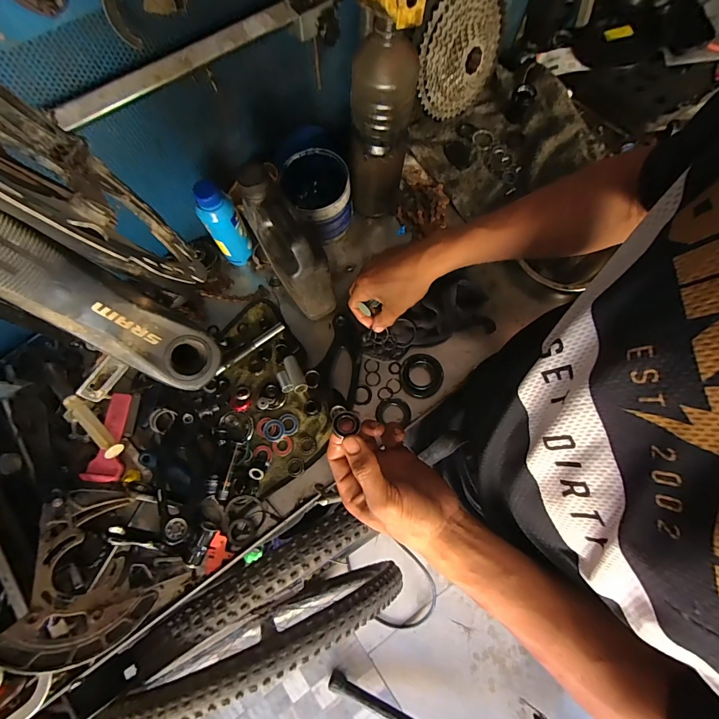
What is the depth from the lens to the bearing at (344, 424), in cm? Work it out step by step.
Edge pixels: (332, 424), (360, 424)
Physical span parallel to the image plane ≈ 2.5 cm
Span in the image = 360 - 332 = 28 px
Focal length ≈ 370 px
Distance = focal length · physical span / span in the image = 370 · 2.5 / 28 = 33.0 cm
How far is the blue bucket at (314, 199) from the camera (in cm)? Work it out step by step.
Edge pixels: (324, 148), (324, 242)
Physical span parallel to the image plane ≈ 14.5 cm
Span in the image = 242 - 148 = 94 px
Distance = focal length · physical span / span in the image = 370 · 14.5 / 94 = 57.1 cm
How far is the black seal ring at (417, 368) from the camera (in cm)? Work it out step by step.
Edge pixels: (422, 353), (422, 399)
Physical span parallel to the image plane ≈ 6.5 cm
Span in the image = 399 - 353 = 46 px
Distance = focal length · physical span / span in the image = 370 · 6.5 / 46 = 52.3 cm
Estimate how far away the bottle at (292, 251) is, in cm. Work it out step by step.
Edge pixels: (243, 168), (330, 313)
Physical span parallel to the image plane ≈ 22.2 cm
Span in the image = √((330 - 243)² + (313 - 168)²) = 169 px
Distance = focal length · physical span / span in the image = 370 · 22.2 / 169 = 48.6 cm
